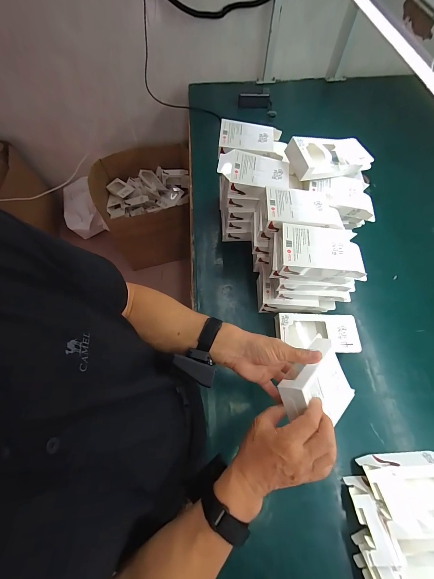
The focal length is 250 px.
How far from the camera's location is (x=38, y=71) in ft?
4.12

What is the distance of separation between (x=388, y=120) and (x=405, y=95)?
10.0cm

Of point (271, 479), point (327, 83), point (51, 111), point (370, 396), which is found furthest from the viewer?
point (51, 111)

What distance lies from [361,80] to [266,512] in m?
1.67

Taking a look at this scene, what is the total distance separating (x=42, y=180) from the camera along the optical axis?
5.454 feet

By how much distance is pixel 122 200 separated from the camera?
1.49 meters

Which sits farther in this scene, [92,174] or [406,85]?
[92,174]

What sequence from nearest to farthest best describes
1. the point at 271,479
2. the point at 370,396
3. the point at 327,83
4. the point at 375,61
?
the point at 271,479 → the point at 370,396 → the point at 375,61 → the point at 327,83

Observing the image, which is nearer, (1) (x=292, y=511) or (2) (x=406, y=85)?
(1) (x=292, y=511)

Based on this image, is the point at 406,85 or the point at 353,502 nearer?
the point at 353,502

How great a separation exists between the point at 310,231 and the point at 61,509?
1.706ft

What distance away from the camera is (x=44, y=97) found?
52.91 inches

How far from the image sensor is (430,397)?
23.55 inches

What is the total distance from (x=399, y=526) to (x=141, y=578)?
17.51 inches

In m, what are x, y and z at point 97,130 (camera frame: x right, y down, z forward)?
(-0.672, -0.894, 1.420)

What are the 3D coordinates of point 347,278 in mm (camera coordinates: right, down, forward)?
(263, -22, 510)

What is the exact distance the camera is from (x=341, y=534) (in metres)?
0.49

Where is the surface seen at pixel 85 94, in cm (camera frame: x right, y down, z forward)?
(-67.3, -99.7, 129.6)

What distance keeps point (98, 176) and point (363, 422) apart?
5.646 feet

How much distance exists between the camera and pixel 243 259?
3.362ft

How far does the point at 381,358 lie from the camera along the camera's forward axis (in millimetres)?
640

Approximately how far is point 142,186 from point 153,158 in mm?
176

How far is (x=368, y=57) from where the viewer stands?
1.07 m
